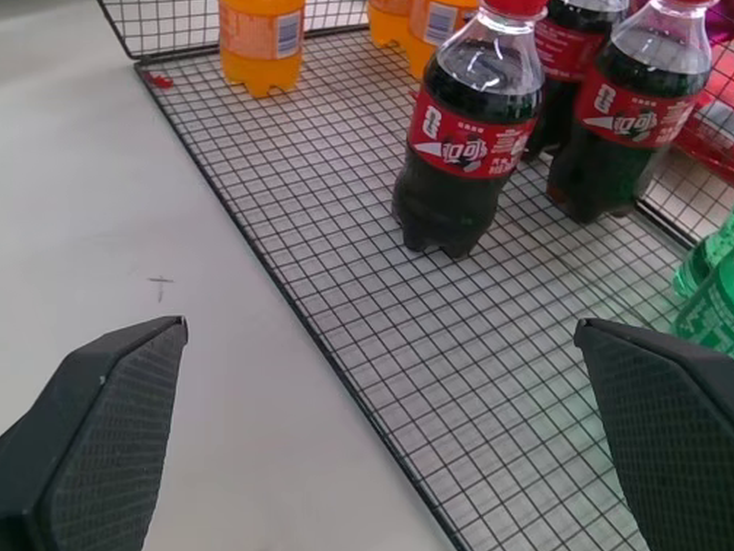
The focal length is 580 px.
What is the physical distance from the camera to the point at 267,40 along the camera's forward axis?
39.4 cm

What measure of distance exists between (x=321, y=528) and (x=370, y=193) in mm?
214

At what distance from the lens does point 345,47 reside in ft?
1.651

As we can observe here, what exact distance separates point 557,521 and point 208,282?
0.201 m

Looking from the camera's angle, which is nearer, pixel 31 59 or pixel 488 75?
pixel 488 75

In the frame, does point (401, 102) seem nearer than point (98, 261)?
No

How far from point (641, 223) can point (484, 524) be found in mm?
252

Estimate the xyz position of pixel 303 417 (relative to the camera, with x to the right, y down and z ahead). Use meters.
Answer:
(-0.029, 0.065, 0.259)

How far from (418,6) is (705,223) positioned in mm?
261

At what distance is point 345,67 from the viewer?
48.0cm

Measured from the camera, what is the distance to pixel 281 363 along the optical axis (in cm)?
27.6

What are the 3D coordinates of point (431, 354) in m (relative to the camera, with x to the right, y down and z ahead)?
(0.033, 0.041, 0.295)

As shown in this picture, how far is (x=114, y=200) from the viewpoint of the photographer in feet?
1.087

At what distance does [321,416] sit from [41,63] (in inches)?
13.91

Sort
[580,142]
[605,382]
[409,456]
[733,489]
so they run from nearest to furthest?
[733,489], [605,382], [409,456], [580,142]

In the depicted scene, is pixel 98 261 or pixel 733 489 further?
pixel 98 261

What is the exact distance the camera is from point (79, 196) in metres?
0.328

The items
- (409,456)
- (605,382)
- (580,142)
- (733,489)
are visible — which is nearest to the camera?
(733,489)

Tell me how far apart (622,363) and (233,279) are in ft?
0.803

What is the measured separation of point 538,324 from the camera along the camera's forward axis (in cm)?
32.0

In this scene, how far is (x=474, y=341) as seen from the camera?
0.999 feet

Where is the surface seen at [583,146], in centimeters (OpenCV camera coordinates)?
(13.0, -7.8, 35.2)

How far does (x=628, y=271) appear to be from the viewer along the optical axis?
14.22 inches
